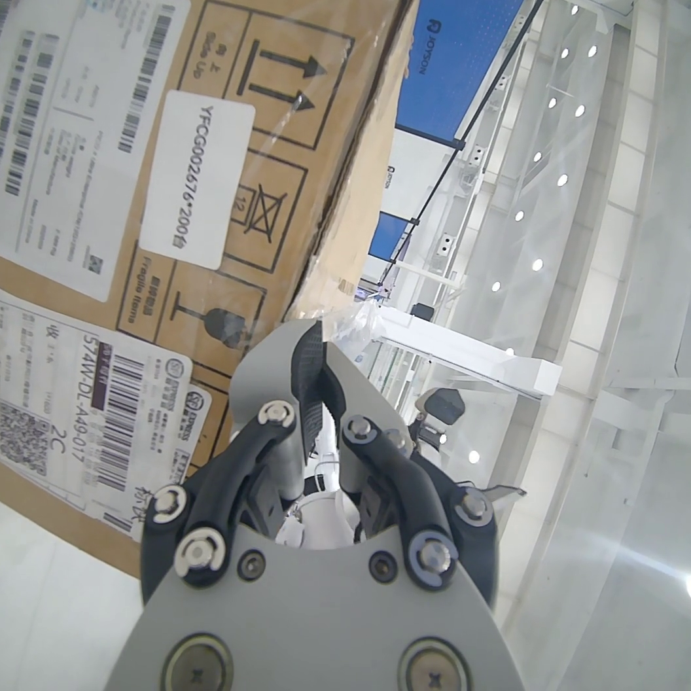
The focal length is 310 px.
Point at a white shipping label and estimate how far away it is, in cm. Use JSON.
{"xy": [205, 133], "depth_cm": 9.3}
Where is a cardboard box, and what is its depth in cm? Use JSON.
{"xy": [54, 188], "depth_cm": 10.3}
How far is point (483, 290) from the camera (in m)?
5.846
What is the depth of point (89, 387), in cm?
11.4
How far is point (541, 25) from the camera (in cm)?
517.1
